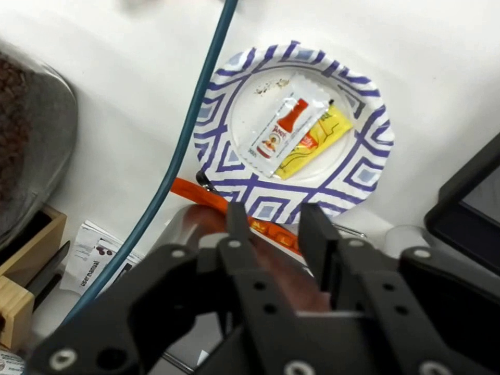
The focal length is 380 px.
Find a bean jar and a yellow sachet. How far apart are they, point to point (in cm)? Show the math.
Bean jar: pixel (0, 172), depth ≈ 29.7 cm
Yellow sachet: pixel (324, 135), depth ≈ 30.8 cm
Gap across the image ≈ 25.7 cm
Depth gap = 30.8 − 29.7 = 1.1 cm
Total distance = √(gap across the image² + depth gap²) = √(25.7² + 1.1²) = 25.7 cm
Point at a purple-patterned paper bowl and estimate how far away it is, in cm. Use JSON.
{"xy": [368, 174], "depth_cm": 28.3}
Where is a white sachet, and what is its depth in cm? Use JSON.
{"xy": [285, 125], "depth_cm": 31.7}
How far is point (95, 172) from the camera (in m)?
0.42
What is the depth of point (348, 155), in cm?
30.8
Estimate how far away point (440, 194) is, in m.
0.29
